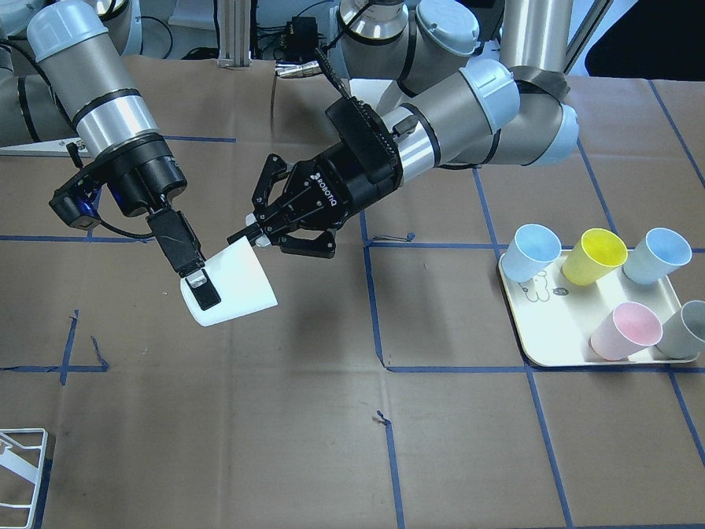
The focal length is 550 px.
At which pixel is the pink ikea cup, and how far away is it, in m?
(631, 327), 0.877 m
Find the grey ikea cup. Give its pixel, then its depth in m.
(697, 326), 0.880 m
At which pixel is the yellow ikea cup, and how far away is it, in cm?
(597, 252), 94.4 cm
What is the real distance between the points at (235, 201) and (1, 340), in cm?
45.9
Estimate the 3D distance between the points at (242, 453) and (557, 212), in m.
0.740
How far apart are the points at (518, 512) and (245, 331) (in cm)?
47.4
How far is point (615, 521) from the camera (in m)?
0.771
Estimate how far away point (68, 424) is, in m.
0.800
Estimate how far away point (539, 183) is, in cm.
108.2
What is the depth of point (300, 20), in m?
2.300
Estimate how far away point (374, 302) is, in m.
0.925
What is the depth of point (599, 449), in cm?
81.9
